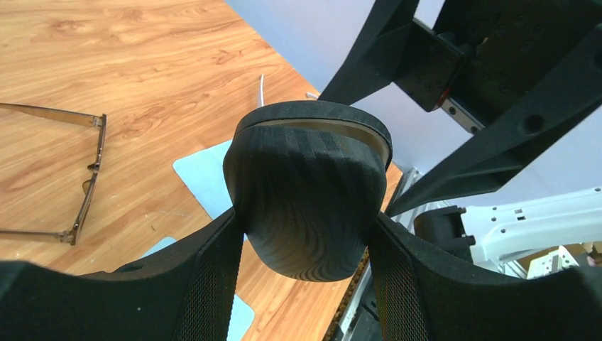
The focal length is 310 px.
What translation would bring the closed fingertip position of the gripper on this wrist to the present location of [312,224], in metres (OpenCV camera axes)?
(0.003, -0.001, -0.046)

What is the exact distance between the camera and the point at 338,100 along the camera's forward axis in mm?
206

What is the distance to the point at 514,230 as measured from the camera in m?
0.375

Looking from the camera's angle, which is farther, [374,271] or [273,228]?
[374,271]

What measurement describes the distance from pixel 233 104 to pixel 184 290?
0.486 metres

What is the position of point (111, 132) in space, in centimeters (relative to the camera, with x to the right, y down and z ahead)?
(-24.6, -5.2, 38.2)

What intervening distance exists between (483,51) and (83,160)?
39.9 cm

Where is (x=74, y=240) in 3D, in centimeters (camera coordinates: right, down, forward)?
(-22.7, 6.5, 29.6)

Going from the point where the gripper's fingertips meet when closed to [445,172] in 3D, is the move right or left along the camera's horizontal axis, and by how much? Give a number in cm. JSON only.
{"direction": "right", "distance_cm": 7.2}

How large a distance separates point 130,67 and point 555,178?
0.789 metres

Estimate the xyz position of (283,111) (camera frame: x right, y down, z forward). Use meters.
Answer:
(-0.007, -0.020, 0.098)

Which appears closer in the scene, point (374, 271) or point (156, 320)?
point (156, 320)

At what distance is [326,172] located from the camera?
0.090 metres

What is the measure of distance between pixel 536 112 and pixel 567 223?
0.305m

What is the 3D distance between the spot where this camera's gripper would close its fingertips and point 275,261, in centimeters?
3.3

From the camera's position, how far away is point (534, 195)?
634mm

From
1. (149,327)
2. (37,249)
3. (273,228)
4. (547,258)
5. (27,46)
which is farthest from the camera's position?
(547,258)

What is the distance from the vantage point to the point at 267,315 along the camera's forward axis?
0.361m

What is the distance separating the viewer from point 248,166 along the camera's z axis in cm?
9.7

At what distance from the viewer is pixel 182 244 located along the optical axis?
0.316 ft

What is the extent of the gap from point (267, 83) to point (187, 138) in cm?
24.1

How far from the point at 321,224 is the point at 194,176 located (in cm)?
34.6

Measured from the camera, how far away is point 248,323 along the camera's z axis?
344 mm

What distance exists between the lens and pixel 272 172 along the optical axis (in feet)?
0.308

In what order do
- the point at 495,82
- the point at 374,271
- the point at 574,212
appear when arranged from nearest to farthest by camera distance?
the point at 374,271 < the point at 495,82 < the point at 574,212

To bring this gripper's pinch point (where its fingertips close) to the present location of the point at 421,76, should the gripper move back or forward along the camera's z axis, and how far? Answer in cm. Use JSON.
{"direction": "forward", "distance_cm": 5.7}
